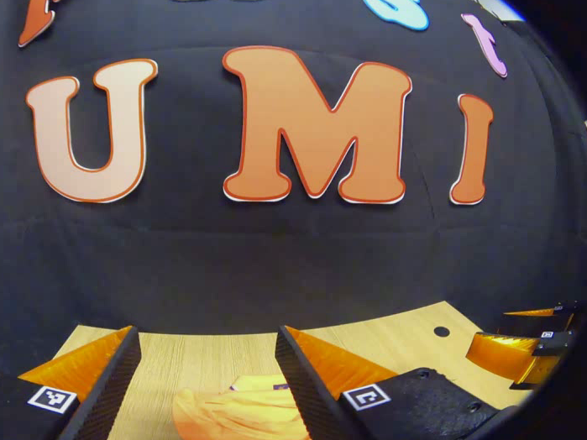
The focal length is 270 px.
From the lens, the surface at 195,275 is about 52 centimetres away.
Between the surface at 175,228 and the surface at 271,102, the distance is 32 centimetres.
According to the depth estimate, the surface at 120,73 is 36 centimetres from the camera.
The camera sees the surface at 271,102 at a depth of 42 centimetres.
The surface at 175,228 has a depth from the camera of 47 centimetres.
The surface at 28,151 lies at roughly 35 centimetres from the camera.
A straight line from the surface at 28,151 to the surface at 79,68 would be 25 centimetres long.
